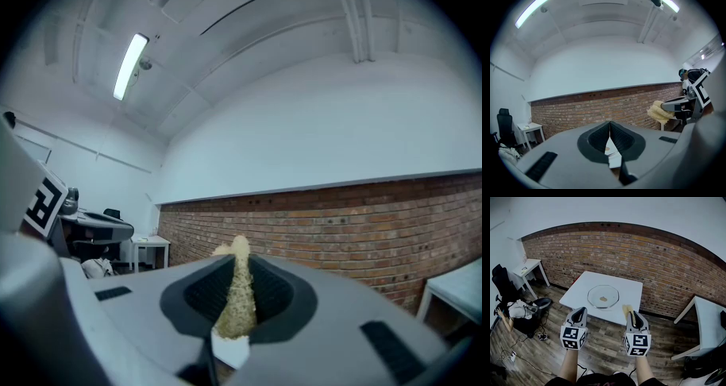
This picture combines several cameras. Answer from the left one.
What's the z-distance of the sponge seen at x=237, y=288 from the camera? Measure in mm. -> 94 mm
What's the z-distance of point x=322, y=265 from the camera? Measure in mm. -> 629 mm
What's the z-distance of point x=251, y=169 from the camera? Measure in mm. -> 993 mm
What's the z-distance of point x=234, y=176 from the camera? Measure in mm. -> 1087 mm
